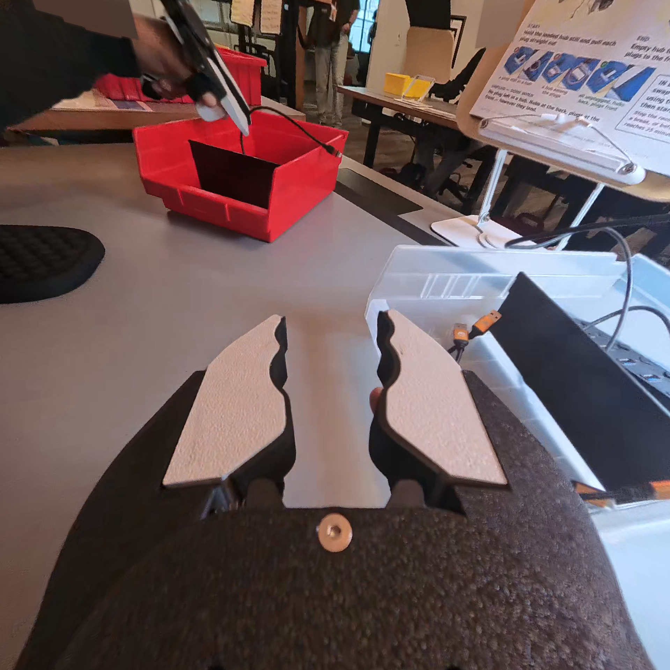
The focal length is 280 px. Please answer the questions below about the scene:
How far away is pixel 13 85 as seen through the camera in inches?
12.48

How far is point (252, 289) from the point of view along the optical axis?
338 mm

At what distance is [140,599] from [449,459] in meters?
0.06

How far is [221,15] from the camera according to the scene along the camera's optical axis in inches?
151.03

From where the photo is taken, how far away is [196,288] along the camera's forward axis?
324 millimetres

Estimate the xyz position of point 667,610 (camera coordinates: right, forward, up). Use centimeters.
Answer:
(20.4, 17.3, -17.0)

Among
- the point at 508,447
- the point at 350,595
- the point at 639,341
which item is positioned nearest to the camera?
the point at 350,595

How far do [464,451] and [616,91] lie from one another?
498 millimetres

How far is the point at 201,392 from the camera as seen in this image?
0.08 m

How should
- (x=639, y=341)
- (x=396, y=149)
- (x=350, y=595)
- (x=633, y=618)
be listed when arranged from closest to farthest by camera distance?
(x=350, y=595)
(x=633, y=618)
(x=639, y=341)
(x=396, y=149)

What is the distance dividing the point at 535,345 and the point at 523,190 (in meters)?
2.32

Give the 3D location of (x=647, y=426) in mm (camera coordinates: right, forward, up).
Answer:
(207, 186, -60)

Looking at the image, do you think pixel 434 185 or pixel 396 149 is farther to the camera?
pixel 396 149

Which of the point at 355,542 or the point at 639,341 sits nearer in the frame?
the point at 355,542

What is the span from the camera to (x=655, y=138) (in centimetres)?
30.5

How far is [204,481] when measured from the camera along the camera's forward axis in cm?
6.1

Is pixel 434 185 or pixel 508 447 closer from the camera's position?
pixel 508 447

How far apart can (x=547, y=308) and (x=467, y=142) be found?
5.983 ft

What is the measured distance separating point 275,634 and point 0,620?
0.21 m

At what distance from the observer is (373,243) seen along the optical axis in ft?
1.50

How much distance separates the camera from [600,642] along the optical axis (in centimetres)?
4.1

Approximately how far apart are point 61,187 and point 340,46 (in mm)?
4349

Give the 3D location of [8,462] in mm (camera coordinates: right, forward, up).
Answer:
(-212, 183, -83)
